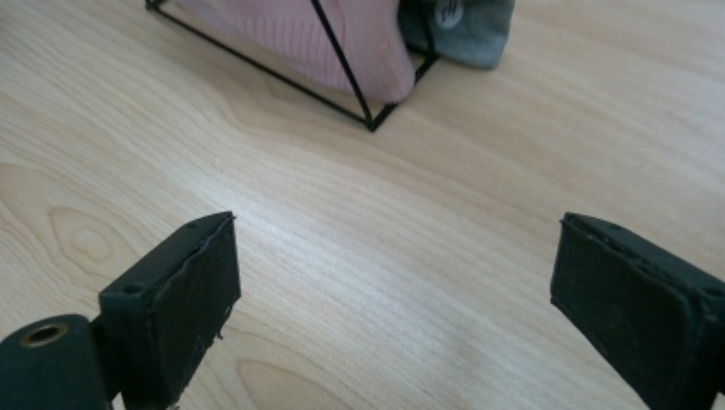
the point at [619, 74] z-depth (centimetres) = 21.4
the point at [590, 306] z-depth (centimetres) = 8.2
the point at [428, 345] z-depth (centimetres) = 14.9
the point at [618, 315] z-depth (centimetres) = 7.4
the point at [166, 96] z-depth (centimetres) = 21.8
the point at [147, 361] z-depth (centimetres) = 6.2
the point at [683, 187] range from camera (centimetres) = 17.9
